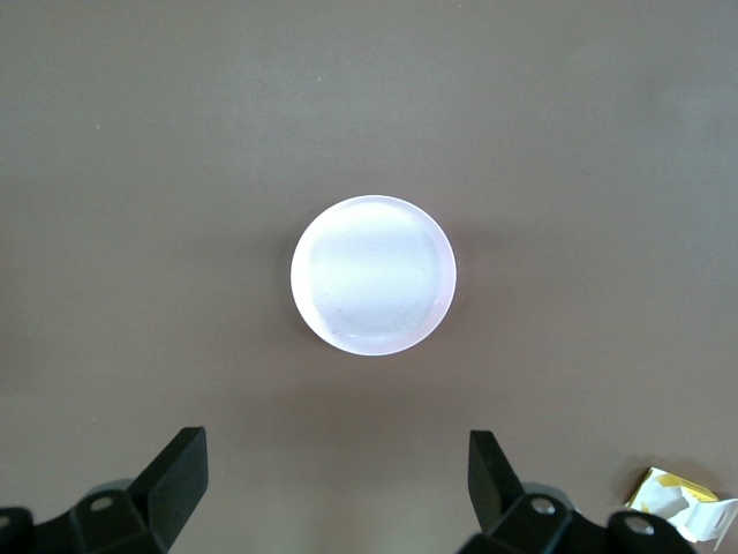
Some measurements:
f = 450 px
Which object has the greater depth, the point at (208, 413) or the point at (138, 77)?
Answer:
the point at (208, 413)
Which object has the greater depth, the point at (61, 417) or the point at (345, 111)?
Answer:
the point at (61, 417)
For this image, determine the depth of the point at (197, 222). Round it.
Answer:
50 cm
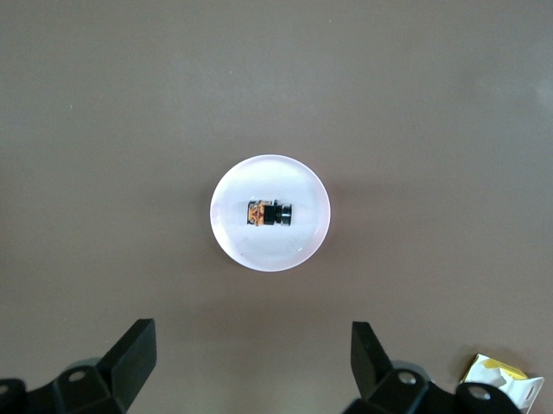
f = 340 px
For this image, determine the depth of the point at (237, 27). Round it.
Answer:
47 cm
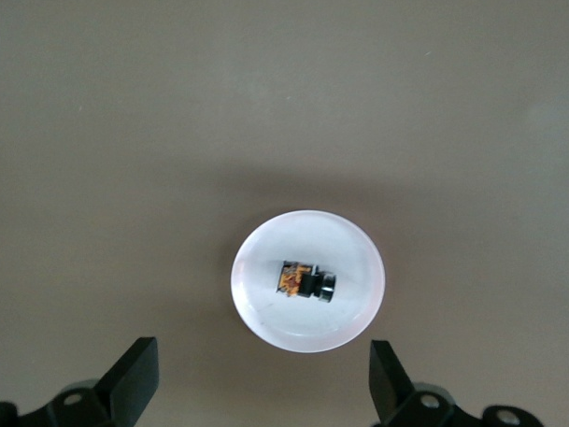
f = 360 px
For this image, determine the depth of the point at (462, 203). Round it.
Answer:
43 cm
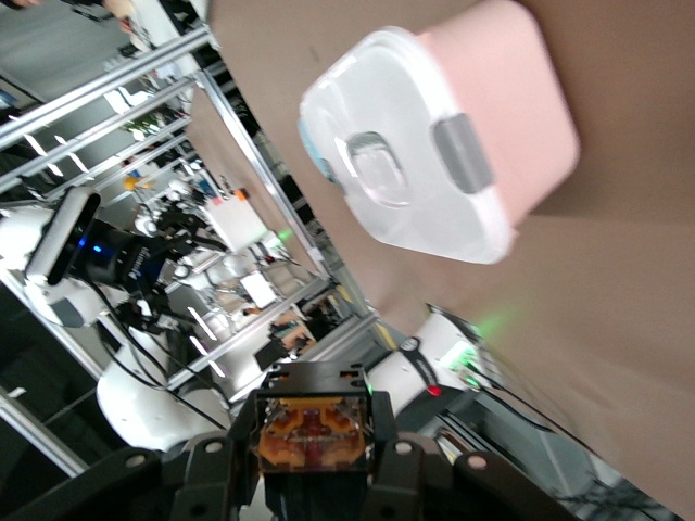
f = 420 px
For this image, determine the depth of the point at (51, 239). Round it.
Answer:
42 cm
